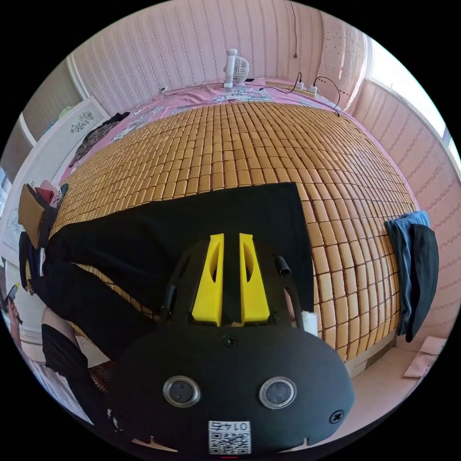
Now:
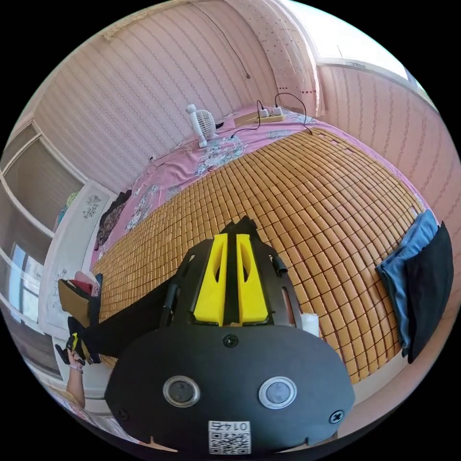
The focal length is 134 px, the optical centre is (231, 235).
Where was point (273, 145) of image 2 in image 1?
[302, 107]
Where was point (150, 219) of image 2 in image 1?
[145, 127]
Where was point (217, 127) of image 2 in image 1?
[246, 79]
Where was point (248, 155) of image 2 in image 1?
[275, 104]
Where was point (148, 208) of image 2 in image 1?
[146, 121]
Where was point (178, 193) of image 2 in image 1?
[188, 110]
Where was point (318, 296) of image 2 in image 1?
[340, 219]
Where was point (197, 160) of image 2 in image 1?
[217, 94]
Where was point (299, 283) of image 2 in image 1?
[321, 200]
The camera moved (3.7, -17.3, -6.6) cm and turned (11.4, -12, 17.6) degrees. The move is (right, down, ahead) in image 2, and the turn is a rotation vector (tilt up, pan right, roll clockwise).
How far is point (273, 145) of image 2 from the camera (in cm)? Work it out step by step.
Same point in image 1: (302, 107)
Lens distortion: too large to triangulate
Estimated depth ≈ 51.3 cm
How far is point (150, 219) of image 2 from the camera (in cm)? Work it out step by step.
Same point in image 1: (145, 127)
Lens distortion: too large to triangulate
Estimated depth ≈ 64.4 cm
